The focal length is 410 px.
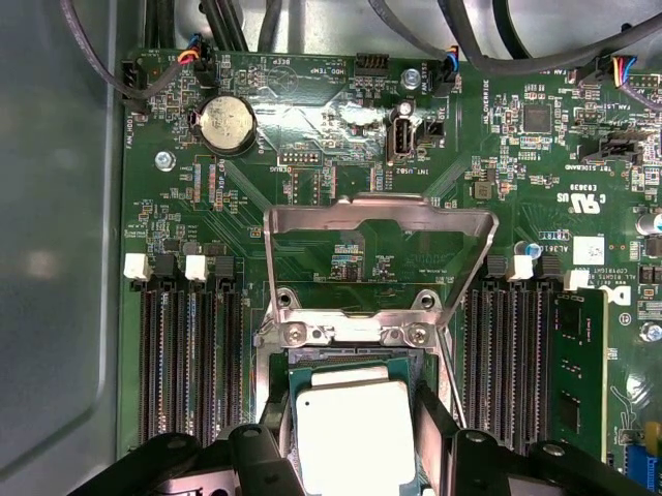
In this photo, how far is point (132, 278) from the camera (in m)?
0.14

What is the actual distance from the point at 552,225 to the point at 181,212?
5.77 inches

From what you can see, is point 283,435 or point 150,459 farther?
point 283,435

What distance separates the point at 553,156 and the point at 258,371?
14.5cm

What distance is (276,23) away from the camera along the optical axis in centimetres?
17.5

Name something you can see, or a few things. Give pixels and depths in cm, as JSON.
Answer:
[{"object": "cpu", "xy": [355, 444], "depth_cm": 14.9}]

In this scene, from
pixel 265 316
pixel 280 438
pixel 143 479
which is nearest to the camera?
pixel 143 479

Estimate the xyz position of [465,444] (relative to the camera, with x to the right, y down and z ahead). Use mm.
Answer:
(35, 48, 103)

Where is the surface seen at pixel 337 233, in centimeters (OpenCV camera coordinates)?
(0.3, -0.9, 16.1)

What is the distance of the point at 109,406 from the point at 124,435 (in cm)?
1.3

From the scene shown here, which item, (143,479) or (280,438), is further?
(280,438)

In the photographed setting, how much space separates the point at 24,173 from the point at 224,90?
0.08m

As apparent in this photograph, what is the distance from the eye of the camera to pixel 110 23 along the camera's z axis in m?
0.15

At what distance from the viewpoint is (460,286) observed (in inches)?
6.38

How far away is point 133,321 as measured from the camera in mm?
153

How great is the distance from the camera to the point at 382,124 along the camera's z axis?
0.527 feet

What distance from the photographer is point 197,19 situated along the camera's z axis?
0.17 m

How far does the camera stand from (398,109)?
149mm
